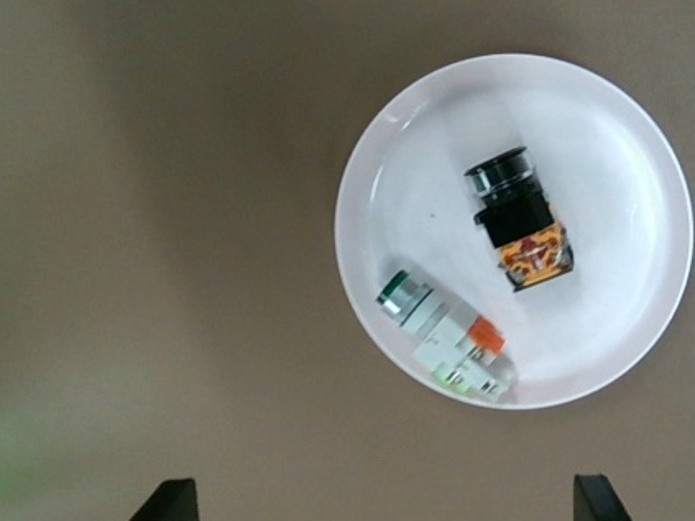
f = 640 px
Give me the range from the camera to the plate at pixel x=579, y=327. 33.8 centimetres
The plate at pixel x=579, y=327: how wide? 18.4 centimetres
